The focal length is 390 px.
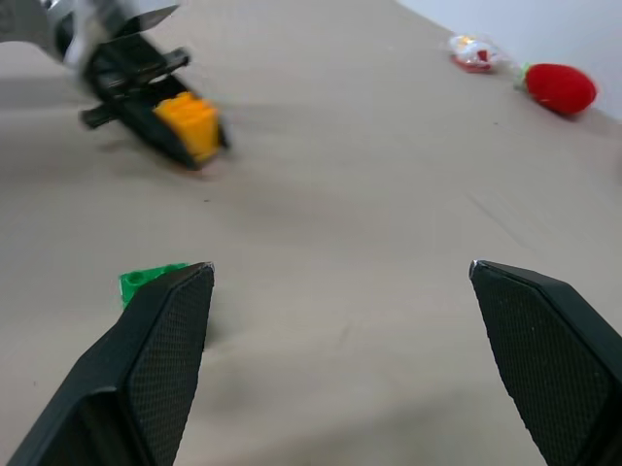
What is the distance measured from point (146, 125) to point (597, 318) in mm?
284

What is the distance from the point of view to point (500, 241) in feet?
1.01

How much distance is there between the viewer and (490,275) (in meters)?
0.09

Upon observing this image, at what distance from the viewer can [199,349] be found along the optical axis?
8.9 centimetres

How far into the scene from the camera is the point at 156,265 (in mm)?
231

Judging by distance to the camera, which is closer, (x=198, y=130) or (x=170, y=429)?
(x=170, y=429)

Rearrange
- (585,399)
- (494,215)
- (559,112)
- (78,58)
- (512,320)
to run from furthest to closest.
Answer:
(559,112) → (494,215) → (78,58) → (512,320) → (585,399)

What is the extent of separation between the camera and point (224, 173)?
302 millimetres

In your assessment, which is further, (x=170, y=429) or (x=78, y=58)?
(x=78, y=58)

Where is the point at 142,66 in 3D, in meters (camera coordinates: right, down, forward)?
(-0.122, -0.123, 0.285)

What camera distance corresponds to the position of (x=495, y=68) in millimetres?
626

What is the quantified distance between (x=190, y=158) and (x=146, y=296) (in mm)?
230

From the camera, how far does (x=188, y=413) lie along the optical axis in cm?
7.9

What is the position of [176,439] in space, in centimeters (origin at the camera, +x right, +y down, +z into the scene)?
(-2.5, 3.9, 7.3)

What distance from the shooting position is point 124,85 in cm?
28.0

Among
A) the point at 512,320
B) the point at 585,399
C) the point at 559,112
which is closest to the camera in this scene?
the point at 585,399

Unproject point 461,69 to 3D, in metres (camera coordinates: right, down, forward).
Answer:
(0.237, -0.252, 0.595)

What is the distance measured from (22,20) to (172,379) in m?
0.32

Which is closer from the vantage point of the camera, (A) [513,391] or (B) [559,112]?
(A) [513,391]

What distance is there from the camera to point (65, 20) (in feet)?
0.88

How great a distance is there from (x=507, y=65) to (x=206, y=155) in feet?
1.90
